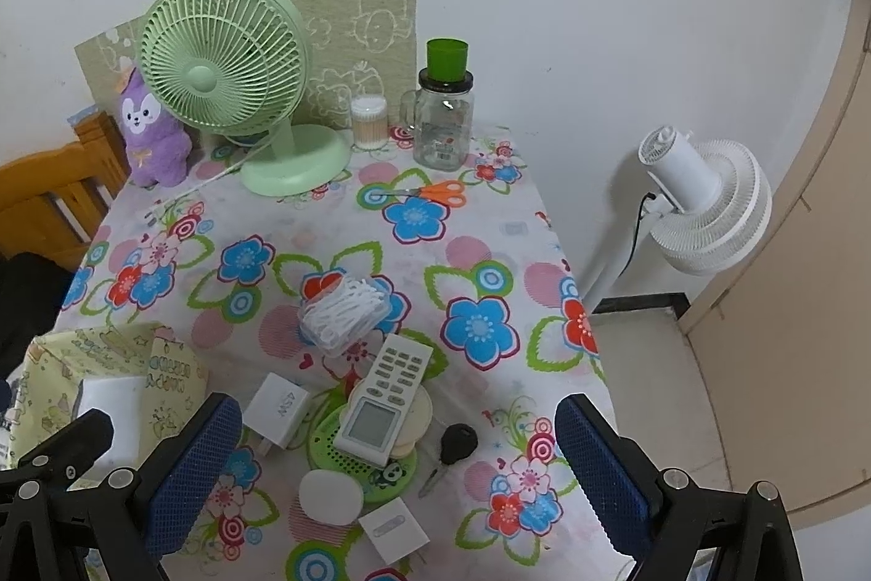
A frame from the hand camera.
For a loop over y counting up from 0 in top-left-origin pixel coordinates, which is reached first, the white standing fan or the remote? the white standing fan
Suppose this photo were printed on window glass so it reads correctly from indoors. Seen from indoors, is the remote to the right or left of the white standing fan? left
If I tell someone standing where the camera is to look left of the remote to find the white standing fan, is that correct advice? no
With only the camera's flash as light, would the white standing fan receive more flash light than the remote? no
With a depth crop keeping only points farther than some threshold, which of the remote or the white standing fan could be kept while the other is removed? the white standing fan
